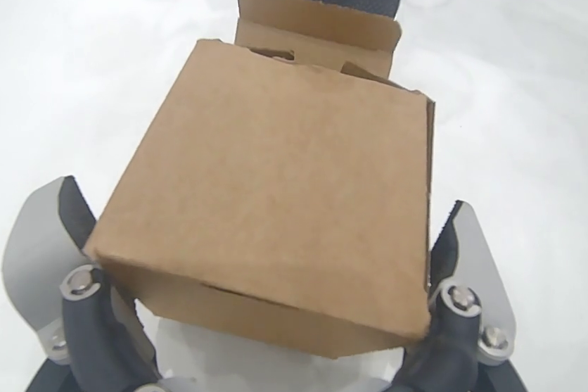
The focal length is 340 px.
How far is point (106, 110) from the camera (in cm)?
20.5
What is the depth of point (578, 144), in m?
0.217
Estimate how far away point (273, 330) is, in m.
0.098
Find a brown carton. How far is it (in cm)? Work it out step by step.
Position in the image: (269, 208)
Opposite edges: (151, 124), (428, 247)
Size in the image = sqrt((428 - 151)^2 + (247 - 124)^2) = 303 px
True size: about 8.3 cm
Distance from the camera = focal length * true size / size in the image = 340 * 8.3 / 303 = 9.3 cm
